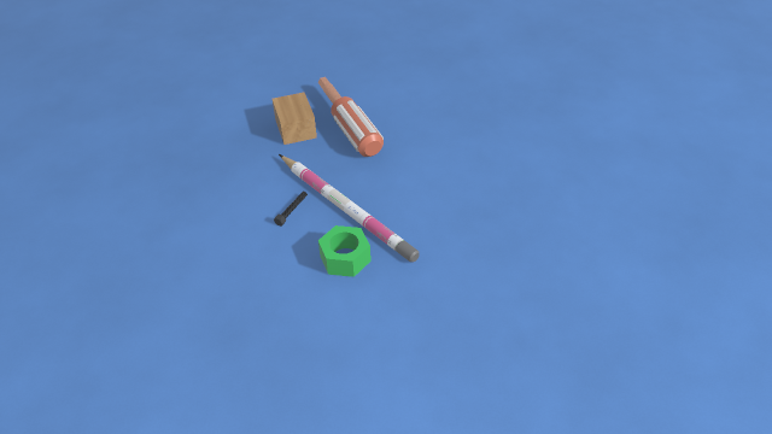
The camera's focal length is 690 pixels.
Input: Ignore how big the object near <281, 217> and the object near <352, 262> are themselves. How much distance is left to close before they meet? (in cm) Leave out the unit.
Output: 3.3
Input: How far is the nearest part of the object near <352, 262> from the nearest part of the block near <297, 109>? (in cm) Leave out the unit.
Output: 10.0
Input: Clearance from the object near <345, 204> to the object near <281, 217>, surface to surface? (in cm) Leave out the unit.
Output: 0.6
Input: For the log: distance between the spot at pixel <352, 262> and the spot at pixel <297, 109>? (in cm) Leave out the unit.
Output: 14.1
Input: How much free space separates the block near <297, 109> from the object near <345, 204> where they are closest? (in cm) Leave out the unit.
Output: 1.5
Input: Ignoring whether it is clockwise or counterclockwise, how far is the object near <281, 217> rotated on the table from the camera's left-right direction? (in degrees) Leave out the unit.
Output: 61
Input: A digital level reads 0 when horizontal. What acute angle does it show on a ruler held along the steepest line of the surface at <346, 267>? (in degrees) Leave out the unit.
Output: 89
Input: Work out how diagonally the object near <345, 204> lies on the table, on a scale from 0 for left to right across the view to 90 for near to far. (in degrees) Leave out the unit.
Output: 47
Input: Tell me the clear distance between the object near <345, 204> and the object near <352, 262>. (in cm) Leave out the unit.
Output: 0.8
